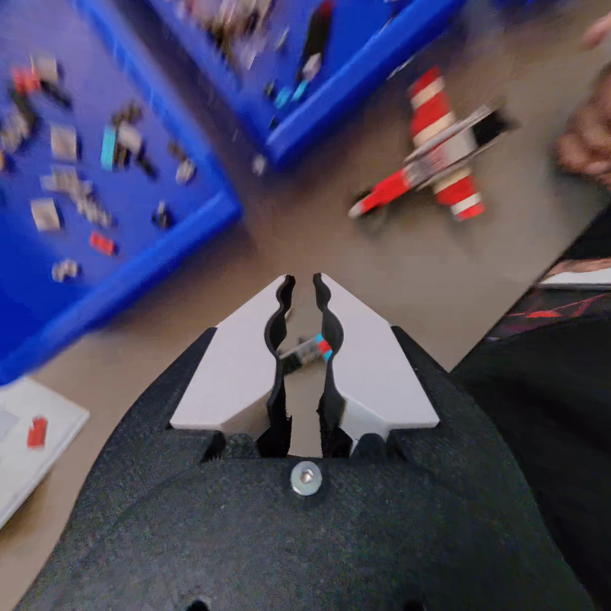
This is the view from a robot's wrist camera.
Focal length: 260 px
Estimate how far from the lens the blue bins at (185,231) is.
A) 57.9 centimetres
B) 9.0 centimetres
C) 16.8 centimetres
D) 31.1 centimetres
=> C
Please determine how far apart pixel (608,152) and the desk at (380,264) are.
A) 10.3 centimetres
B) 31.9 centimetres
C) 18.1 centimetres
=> C
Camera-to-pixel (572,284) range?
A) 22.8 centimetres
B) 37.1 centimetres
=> A
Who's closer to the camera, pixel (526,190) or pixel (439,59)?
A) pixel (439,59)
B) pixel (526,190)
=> A
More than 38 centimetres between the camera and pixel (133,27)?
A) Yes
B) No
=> B
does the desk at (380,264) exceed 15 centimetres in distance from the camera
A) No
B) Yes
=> B
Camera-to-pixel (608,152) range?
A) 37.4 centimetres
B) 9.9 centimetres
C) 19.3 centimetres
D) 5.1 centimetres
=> C
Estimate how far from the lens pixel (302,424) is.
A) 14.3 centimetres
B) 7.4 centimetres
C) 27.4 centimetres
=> C
